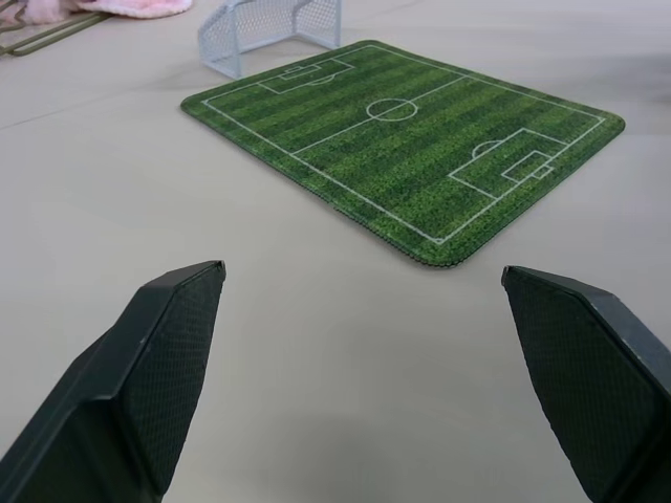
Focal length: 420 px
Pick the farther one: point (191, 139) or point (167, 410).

Point (191, 139).

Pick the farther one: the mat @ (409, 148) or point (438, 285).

The mat @ (409, 148).

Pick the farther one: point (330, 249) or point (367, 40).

Point (367, 40).

